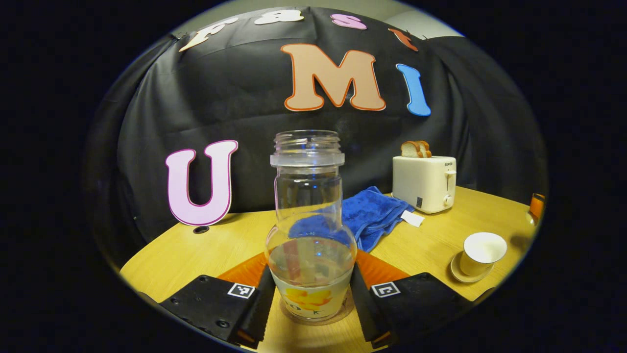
Need depth of the surface at [331, 189] from the camera.
Answer: 9.2 cm.
Need depth of the surface at [271, 73] from the camera.
Answer: 44.9 cm.
Need depth of the surface at [280, 249] from the camera.
Answer: 9.1 cm.
Need depth of the surface at [273, 241] from the camera.
Answer: 9.7 cm.
Need depth of the surface at [340, 224] from the camera.
Answer: 10.2 cm.
Need depth of the surface at [374, 107] from the camera.
Answer: 54.2 cm.
How far away does the surface at [358, 148] sit from the point where this was shot?
Answer: 59.9 cm.
